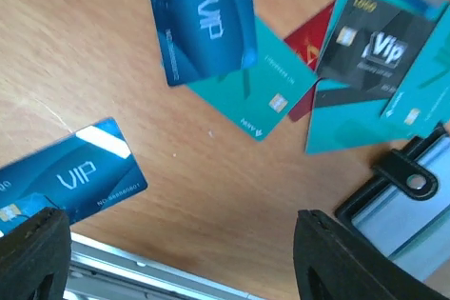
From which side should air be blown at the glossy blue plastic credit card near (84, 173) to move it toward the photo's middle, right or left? Left
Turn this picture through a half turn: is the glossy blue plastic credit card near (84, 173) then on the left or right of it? Right
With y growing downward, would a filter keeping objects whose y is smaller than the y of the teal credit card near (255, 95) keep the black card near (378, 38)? Yes
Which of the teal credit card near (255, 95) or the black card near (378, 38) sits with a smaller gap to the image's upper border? The black card
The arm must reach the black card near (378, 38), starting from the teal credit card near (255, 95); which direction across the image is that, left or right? Right
